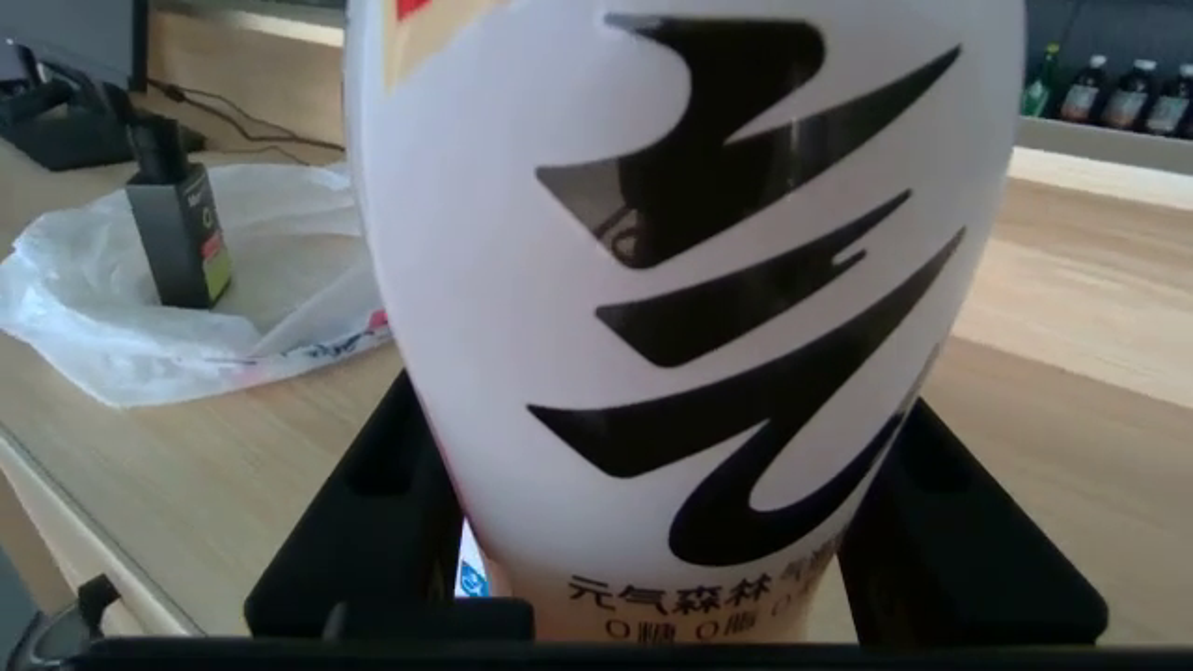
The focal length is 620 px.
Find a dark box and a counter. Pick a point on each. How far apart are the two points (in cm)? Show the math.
Dark box: at (178, 233), depth ≈ 43.5 cm
Counter: at (1082, 375), depth ≈ 48.0 cm
Offset across the image ≈ 68.8 cm
Depth offset = 48.0 - 43.5 = 4.5 cm
Straight-line distance = sqrt(offset across the image^2 + depth offset^2) = sqrt(68.8^2 + 4.5^2) = 68.9 cm
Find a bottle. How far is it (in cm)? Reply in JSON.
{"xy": [690, 317], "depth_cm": 5.7}
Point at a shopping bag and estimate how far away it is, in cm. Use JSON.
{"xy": [110, 328], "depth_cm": 35.3}
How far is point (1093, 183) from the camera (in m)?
0.32
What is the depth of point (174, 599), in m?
0.26
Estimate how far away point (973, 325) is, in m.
0.48
